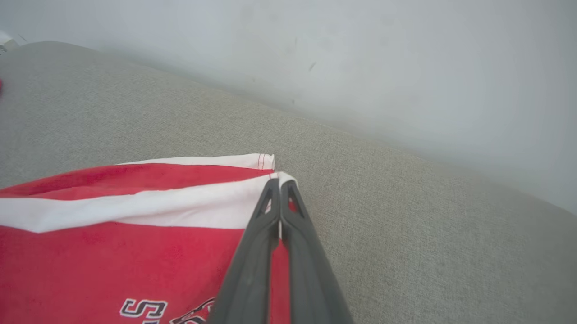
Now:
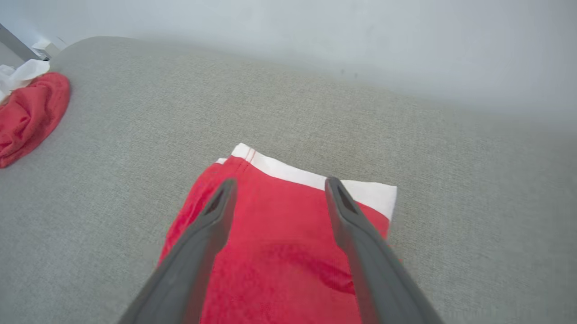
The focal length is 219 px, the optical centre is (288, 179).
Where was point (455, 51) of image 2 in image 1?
[389, 93]
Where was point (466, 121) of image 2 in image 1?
[384, 161]
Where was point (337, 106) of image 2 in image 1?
[263, 136]
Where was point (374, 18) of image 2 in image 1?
[315, 56]
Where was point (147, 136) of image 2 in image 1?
[60, 149]
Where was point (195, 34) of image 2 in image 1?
[153, 50]
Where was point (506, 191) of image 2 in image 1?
[409, 234]
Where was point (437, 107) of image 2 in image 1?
[359, 145]
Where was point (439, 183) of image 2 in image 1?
[344, 221]
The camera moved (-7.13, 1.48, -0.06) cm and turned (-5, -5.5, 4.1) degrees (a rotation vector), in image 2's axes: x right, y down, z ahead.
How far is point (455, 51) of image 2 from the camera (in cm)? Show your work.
In image 1: (389, 93)
Lens distortion: too large to triangulate
Depth by eye ≈ 32.7 cm
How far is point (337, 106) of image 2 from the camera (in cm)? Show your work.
In image 1: (263, 136)
Lens distortion: small
With the camera's turn undone = (263, 136) rotated by (5, 5.5, -4.1) degrees = (280, 117)
Shift in x = 280 − 337 = -57 px
Pixels from centre = 280 − 288 = -8 px
Depth = (focal length × move right − pixels from centre × move ahead) ÷ shift = (219 × (-7.13) − (-8) × (-0.06)) ÷ (-57) = (-1561.47 − 0.48) ÷ (-57) = -1561.95 ÷ (-57) = 27.4 cm
